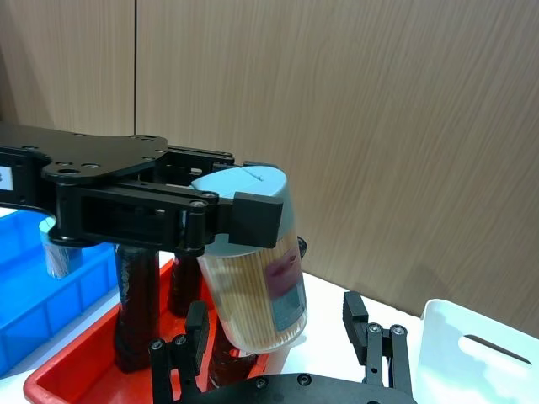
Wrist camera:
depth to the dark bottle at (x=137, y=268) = 31.6 cm
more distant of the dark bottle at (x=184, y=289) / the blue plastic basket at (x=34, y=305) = The dark bottle
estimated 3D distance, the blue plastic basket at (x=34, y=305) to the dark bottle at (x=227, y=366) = 21.6 cm
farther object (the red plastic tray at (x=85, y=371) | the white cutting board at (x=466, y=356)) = The white cutting board
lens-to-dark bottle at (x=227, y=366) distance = 32.7 cm
